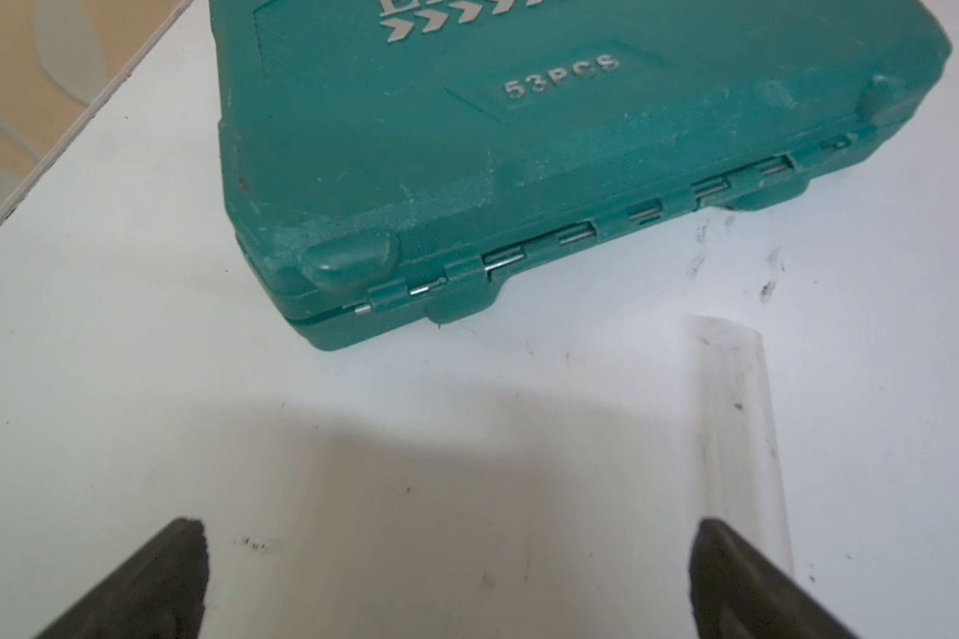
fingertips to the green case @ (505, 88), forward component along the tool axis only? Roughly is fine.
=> 10 cm.
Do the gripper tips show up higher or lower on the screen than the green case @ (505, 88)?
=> Lower.
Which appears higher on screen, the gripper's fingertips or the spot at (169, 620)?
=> The gripper's fingertips.
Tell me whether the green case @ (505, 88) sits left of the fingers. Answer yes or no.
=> No.
